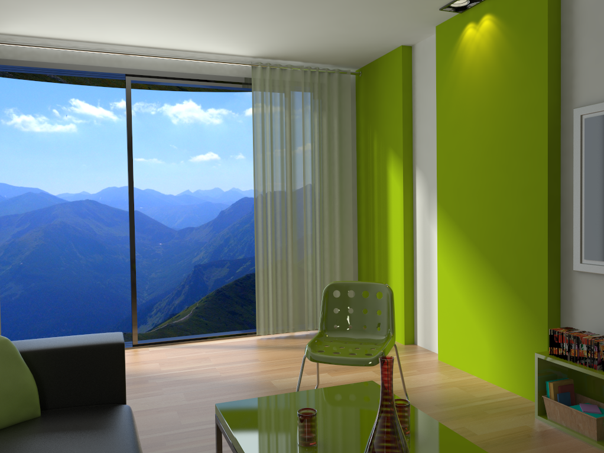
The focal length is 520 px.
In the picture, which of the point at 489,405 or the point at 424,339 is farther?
the point at 424,339

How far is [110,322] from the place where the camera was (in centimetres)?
1046

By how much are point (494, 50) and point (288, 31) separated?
1.59m

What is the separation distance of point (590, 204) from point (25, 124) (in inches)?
382

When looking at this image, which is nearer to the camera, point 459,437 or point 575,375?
point 459,437

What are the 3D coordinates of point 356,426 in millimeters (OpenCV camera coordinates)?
(220, 804, 2112)

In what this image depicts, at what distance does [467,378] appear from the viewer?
12.3 feet

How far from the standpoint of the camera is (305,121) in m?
5.11

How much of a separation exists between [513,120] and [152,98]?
8.71m

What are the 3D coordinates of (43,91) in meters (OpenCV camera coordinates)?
(-4.85, -2.53, 9.83)

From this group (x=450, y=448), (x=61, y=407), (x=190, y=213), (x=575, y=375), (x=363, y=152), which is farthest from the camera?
(x=190, y=213)

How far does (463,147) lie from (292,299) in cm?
218

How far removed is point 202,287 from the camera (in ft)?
36.1

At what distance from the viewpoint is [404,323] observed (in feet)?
15.3

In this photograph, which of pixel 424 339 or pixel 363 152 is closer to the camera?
pixel 424 339

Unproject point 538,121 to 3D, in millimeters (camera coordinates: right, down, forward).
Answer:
(1431, -634, 3169)

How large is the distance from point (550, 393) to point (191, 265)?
28.9 ft

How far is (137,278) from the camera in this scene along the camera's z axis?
10.6 meters

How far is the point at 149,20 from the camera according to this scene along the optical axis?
12.7ft

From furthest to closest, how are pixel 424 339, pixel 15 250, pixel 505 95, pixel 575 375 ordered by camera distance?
pixel 15 250
pixel 424 339
pixel 505 95
pixel 575 375

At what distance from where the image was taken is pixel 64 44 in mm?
4394

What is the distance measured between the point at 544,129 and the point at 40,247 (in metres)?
9.31

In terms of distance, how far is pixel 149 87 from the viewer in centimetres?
1061
